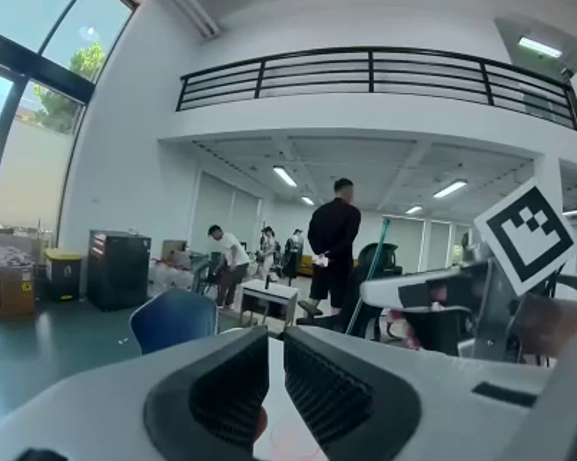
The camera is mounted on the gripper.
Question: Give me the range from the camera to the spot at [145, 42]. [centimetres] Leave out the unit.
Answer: 213.1

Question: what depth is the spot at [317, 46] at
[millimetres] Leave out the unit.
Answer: 2366

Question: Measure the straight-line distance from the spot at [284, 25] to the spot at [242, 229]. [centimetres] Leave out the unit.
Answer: 456.9

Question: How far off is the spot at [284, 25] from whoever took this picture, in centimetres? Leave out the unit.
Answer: 253.5

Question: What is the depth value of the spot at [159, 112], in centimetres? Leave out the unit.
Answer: 273.3

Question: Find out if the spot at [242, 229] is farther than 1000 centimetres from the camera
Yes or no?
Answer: no

